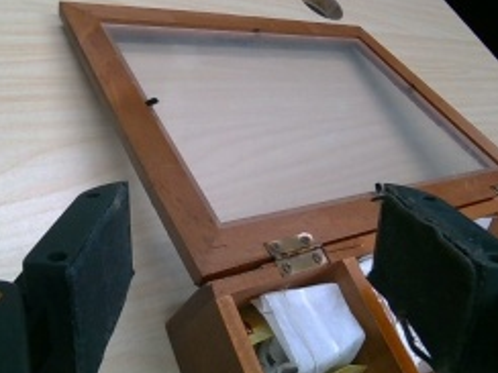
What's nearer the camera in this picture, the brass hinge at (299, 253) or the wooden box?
Should be the brass hinge.
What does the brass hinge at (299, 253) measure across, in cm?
I'd put it at 1.4 centimetres.
